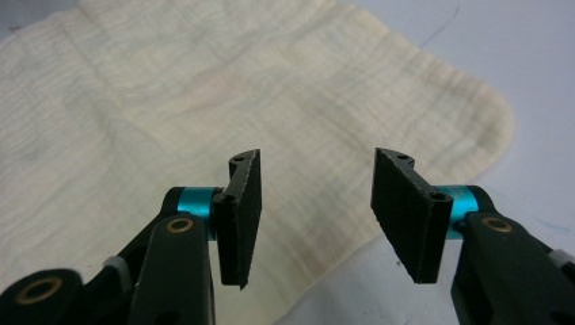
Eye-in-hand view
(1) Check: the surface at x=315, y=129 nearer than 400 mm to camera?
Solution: Yes
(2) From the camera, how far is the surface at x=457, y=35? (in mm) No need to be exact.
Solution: About 186 mm.
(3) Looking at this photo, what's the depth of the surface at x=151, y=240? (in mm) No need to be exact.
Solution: Roughly 60 mm from the viewpoint.
